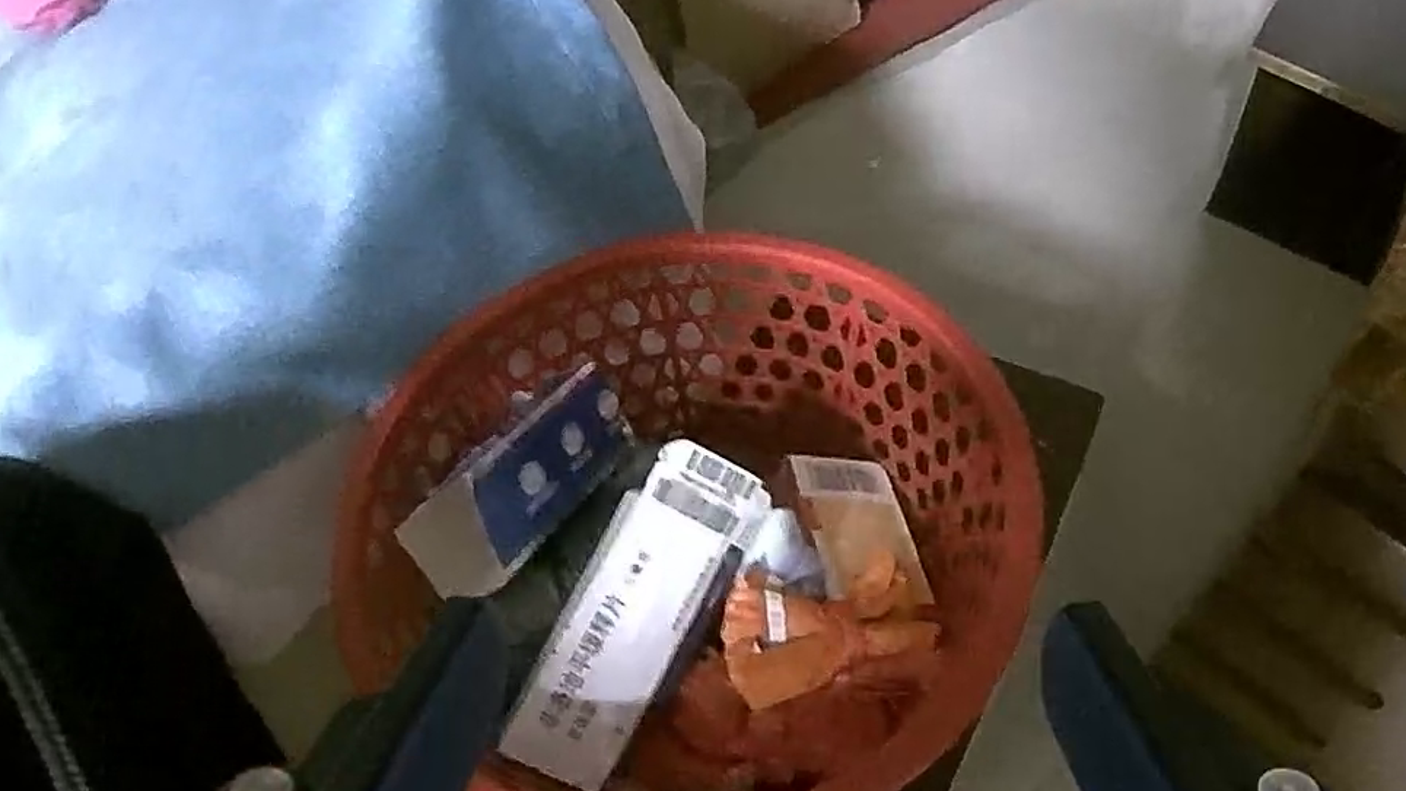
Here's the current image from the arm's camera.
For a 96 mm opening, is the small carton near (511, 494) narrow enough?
yes
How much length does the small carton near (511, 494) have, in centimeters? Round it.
10 cm
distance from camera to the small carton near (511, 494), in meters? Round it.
0.30 m
